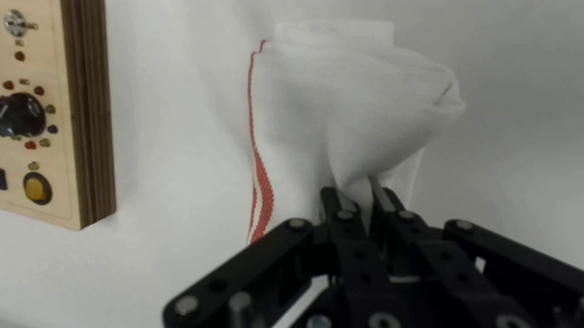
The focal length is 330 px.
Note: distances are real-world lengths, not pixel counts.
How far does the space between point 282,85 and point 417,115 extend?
0.064m

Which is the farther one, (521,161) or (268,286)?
(521,161)

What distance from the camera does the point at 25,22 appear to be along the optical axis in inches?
7.40

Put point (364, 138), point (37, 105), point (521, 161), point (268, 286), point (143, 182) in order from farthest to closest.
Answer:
point (143, 182), point (37, 105), point (521, 161), point (364, 138), point (268, 286)

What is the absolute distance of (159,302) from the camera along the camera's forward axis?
26.4cm

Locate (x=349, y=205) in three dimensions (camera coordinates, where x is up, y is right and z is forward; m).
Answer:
(-0.017, 0.024, 0.142)

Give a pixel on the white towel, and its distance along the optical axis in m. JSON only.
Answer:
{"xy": [333, 119], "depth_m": 0.156}

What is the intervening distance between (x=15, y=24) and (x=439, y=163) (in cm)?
24.9

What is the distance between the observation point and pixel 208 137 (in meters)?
0.213

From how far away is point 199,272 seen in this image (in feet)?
0.801

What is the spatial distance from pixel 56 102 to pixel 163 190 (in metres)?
0.082

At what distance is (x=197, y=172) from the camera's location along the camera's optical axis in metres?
0.222

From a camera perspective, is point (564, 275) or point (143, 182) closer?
point (564, 275)

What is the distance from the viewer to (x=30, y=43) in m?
0.191

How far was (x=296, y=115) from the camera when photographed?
0.538 feet

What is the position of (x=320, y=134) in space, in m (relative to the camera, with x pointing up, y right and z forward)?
(0.015, 0.014, 0.160)

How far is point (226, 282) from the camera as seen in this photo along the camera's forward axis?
9.0 centimetres

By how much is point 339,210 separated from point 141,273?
0.195 m
